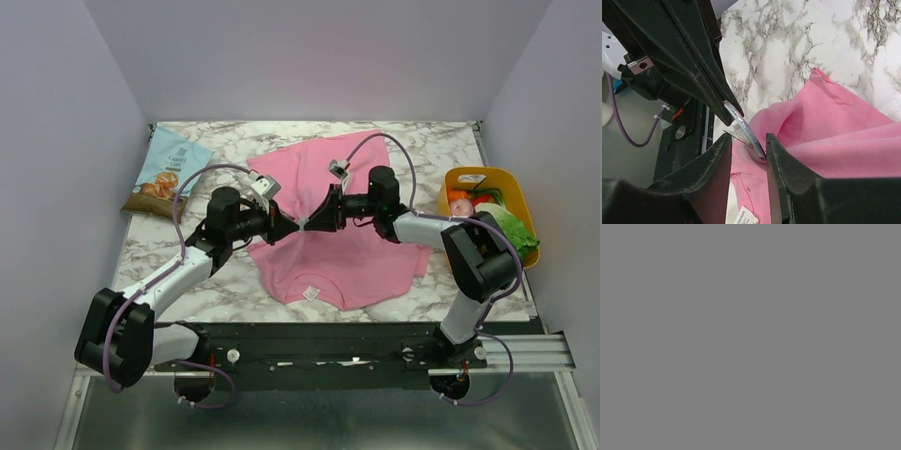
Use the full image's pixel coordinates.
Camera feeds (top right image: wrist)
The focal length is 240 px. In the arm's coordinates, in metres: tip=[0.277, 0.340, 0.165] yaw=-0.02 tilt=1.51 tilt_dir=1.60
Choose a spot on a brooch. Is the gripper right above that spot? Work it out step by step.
Brooch: at (743, 126)
Where the gripper would land: (748, 138)
Error right in the image ≈ 0.005 m, after correcting for the viewing angle (in raw pixels, the point is left of the landing spot)
Error up in the image ≈ 0.002 m
Image right, in the arm's axes = (cos(yaw), sin(yaw)) = (cos(-0.02), sin(-0.02)) = (1.000, -0.020)
Image up, in the arm's axes = (-sin(yaw), cos(yaw)) = (0.020, 1.000)
Move = error right * image right + error up * image up = 0.005 * (1.000, -0.020) + 0.002 * (0.020, 1.000) = (0.005, 0.002) m
Target = tip + move = (0.277, 0.340) + (0.005, 0.002) = (0.282, 0.342) m
Distance to move = sqrt(0.005^2 + 0.002^2) = 0.005 m
Lined up (within 0.02 m)? 0.005 < 0.02, so yes
